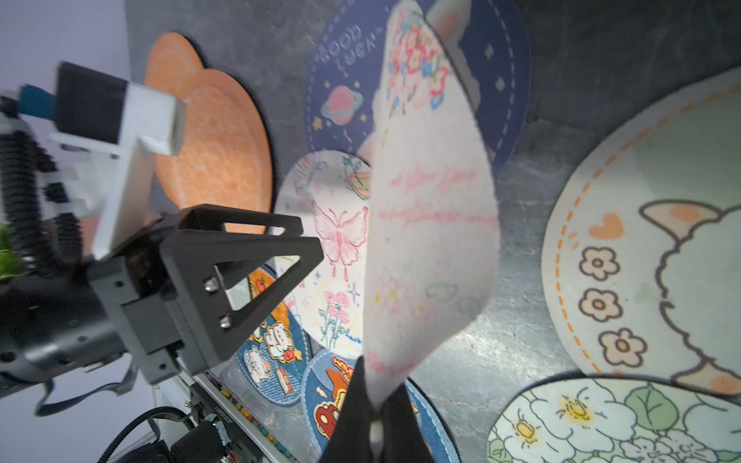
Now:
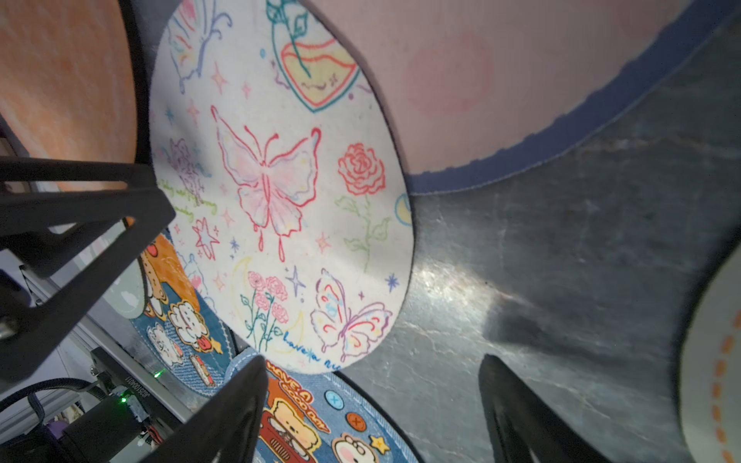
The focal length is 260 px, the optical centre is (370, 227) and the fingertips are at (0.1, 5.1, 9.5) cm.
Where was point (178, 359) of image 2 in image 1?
[265, 375]
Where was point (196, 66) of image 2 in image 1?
[306, 183]
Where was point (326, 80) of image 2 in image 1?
[370, 186]
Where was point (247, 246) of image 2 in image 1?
[325, 275]
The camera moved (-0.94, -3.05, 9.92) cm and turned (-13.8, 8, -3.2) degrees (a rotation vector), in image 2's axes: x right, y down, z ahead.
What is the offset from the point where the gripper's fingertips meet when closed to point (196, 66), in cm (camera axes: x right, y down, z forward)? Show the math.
Same point in image 1: (306, 183)
Lens distortion: small
Corrected for the turn = (306, 183) rotated by (13.8, -8, 3.2) degrees = (264, 105)
Disparity in x = 264 - 196 = 68 px
Pixels from centre = 264 - 370 = -106 px
Depth = (focal length · move right - pixels from centre · move ahead) / disparity = (260 · (-0.94) - (-106) · 9.92) / 68 = (-244.4 - (-1051.52)) / 68 = 807.12 / 68 = 11.9 cm
Right of the camera ≈ -8.0 cm
Down from the camera ≈ -6.9 cm
From the fingertips = (right, down, depth) - fingertips = (-8.0, -6.9, 11.9) - (0.1, 5.1, 9.5) = (-8.1, -12.0, 2.4) cm
Between the fingers? no
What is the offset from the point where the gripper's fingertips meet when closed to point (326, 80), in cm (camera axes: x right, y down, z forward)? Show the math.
Same point in image 1: (370, 186)
Lens distortion: small, but non-square pixels can throw off triangulation
Depth ≈ 9.5 cm
Right of the camera ≈ -1.6 cm
Down from the camera ≈ -5.0 cm
From the fingertips = (right, down, depth) - fingertips = (-1.6, -5.0, 9.5) - (0.1, 5.1, 9.5) = (-1.7, -10.1, 0.0) cm
Between the fingers? no
